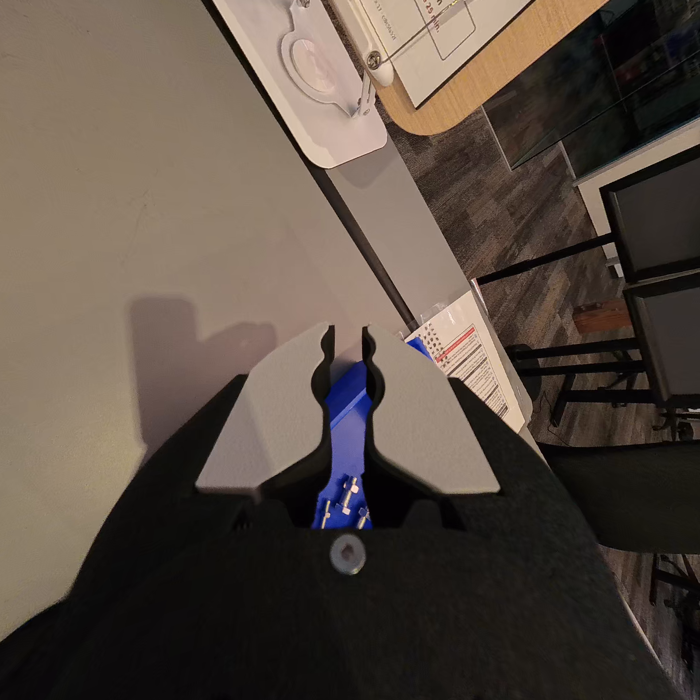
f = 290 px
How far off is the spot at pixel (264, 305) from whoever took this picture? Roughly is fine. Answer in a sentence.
Measured from the camera, the spot at pixel (264, 305) is 31 cm away.
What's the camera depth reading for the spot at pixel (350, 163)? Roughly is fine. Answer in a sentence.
The depth of the spot at pixel (350, 163) is 40 cm.
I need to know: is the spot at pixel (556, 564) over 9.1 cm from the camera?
no
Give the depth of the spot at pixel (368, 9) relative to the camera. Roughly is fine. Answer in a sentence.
Seen from the camera, the spot at pixel (368, 9) lies at a depth of 24 cm.
